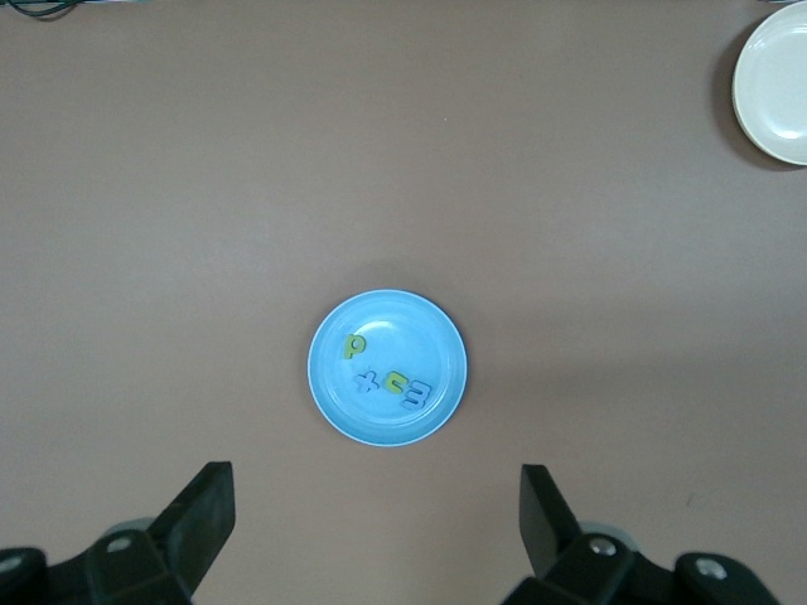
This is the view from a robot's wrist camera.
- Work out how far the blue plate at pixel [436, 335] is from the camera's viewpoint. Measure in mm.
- 628 mm
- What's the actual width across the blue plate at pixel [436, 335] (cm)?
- 20 cm
